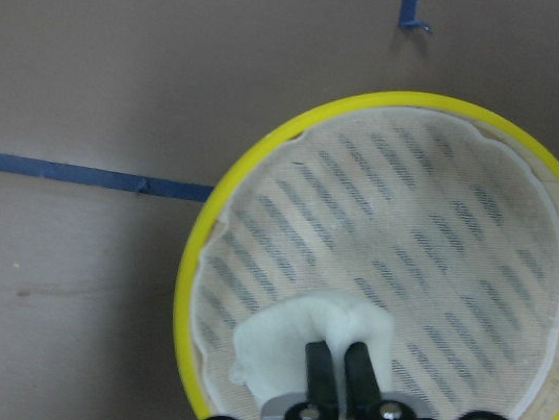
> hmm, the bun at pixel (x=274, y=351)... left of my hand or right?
left
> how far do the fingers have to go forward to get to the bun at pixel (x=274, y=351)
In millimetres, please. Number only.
13
